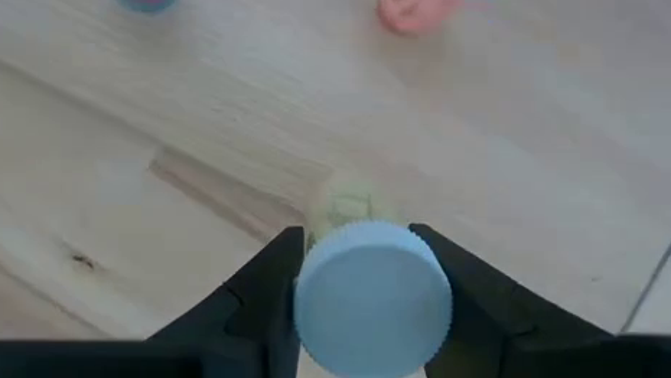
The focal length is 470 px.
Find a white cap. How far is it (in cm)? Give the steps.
Location: (371, 296)
Opposite edges: (295, 301), (450, 301)
Size in pixels = 450 - 295 = 155 px
Real size ~ 2.6 cm
Depth = focal length * real size / size in pixels = 470 * 2.6 / 155 = 7.9 cm
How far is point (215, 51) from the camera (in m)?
0.169
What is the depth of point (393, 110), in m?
0.172
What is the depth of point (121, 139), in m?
0.214
